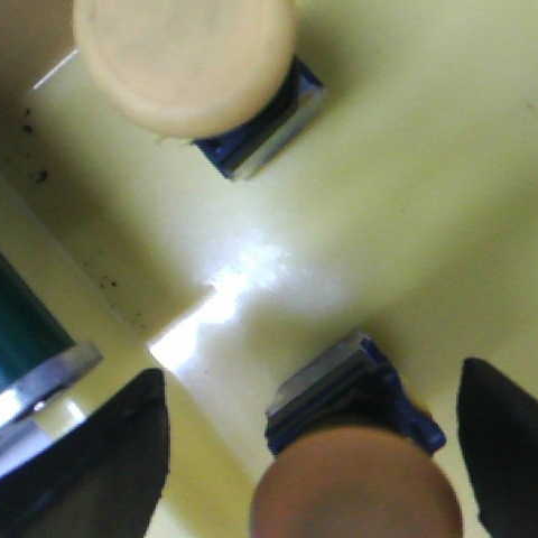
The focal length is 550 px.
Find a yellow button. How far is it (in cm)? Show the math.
Pixel: (191, 67)
Opposite edges: (89, 68), (288, 68)
Span in the image = 288 - 89 = 199 px
Physical span ~ 3.5 cm
Depth = focal length * physical span / span in the image = 550 * 3.5 / 199 = 9.7 cm
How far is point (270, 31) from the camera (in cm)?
9.7
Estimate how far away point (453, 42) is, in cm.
16.7
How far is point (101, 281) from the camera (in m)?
0.175
